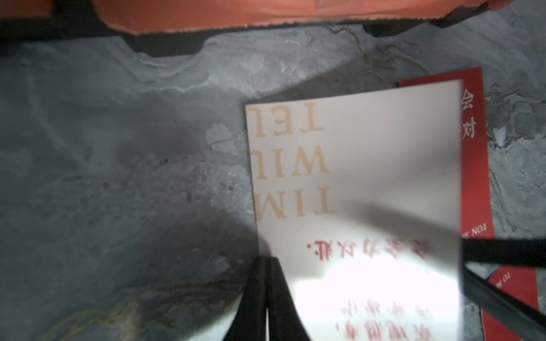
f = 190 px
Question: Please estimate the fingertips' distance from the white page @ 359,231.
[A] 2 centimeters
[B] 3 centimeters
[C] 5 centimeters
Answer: C

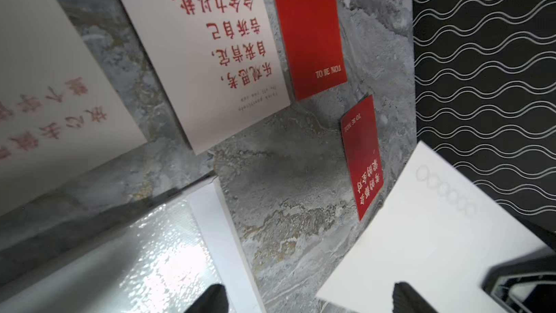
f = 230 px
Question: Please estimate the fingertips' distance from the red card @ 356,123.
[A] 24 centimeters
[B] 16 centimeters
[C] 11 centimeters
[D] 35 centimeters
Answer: A

